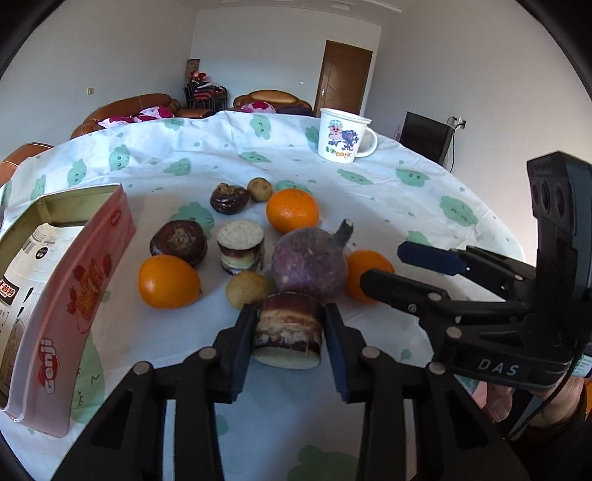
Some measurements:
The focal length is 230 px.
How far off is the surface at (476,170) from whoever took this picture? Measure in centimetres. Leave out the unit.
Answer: 103.2
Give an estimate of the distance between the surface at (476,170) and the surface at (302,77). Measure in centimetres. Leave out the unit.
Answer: 362.0
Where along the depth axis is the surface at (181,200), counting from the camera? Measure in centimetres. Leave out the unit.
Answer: 22.4
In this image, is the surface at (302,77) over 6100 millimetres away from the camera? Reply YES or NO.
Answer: NO.
